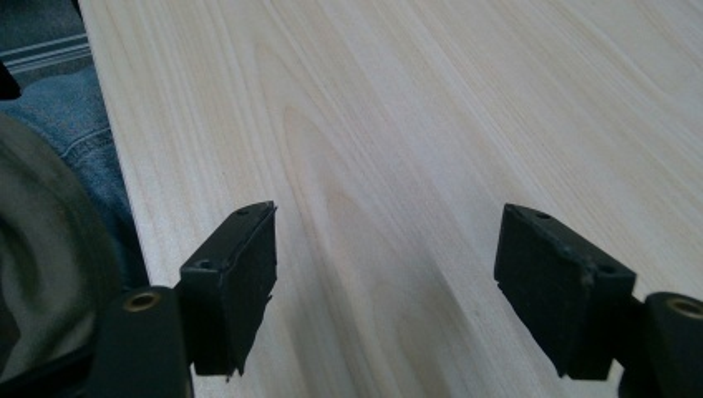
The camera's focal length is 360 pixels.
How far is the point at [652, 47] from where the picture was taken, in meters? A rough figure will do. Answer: 0.18 meters
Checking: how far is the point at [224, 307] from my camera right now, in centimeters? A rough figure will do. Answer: 7 centimeters
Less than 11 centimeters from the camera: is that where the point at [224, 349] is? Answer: Yep
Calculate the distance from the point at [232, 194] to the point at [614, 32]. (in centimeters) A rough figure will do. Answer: 20 centimeters
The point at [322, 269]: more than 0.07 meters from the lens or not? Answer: Yep
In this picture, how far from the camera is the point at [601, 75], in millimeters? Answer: 167 millimeters
